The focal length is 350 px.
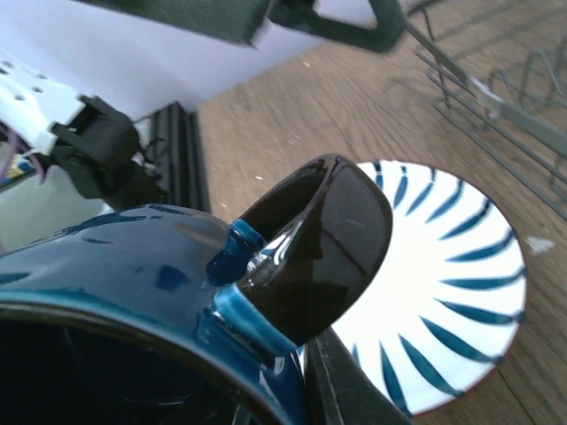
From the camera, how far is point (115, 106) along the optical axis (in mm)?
667

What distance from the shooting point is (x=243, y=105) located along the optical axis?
568 mm

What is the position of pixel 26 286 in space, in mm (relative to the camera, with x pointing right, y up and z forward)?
(-32, -9, 42)

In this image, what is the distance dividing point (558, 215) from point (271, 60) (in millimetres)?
557

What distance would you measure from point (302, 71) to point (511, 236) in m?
0.44

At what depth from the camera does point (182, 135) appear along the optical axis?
0.59m

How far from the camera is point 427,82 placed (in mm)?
430

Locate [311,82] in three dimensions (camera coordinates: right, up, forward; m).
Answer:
(0.046, 0.201, 0.535)

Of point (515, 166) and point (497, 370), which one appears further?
point (515, 166)

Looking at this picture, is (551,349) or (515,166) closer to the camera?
(551,349)

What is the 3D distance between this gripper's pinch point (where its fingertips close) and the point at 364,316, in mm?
154

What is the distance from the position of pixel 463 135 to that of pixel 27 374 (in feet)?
1.26

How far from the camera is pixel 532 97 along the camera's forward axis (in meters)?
0.35

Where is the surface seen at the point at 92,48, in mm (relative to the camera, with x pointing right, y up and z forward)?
(-326, 283, 589)

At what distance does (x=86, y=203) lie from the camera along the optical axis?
550 mm

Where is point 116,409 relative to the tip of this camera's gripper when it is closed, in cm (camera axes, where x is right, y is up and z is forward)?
(-5.0, -2.4, 0.6)

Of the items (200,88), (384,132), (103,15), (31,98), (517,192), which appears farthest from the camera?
(200,88)

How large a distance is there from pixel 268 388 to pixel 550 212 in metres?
0.31

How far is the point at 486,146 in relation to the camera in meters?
0.33

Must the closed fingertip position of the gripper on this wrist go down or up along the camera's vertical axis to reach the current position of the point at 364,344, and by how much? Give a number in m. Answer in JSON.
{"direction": "down", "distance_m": 0.051}

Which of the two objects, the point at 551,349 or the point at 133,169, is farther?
the point at 133,169

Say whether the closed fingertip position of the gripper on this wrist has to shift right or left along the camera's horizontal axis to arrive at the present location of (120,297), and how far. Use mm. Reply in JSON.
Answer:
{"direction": "left", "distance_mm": 23}

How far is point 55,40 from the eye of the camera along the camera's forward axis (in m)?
0.57

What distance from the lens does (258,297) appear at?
0.160ft

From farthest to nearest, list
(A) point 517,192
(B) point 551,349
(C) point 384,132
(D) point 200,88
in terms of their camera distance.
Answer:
1. (D) point 200,88
2. (C) point 384,132
3. (A) point 517,192
4. (B) point 551,349

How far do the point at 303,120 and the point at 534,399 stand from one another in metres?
0.38

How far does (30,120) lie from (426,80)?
17.60 inches
